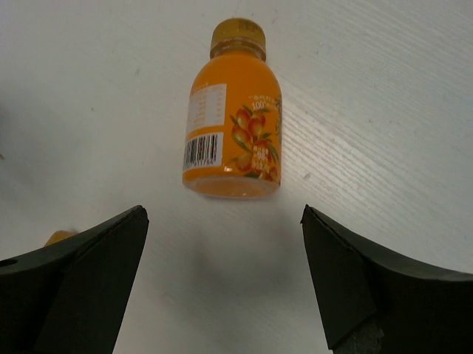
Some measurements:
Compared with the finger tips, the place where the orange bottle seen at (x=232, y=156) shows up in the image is higher.
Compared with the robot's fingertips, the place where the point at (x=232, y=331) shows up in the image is lower.
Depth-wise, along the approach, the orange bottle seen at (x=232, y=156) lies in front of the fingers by 2.9 cm.
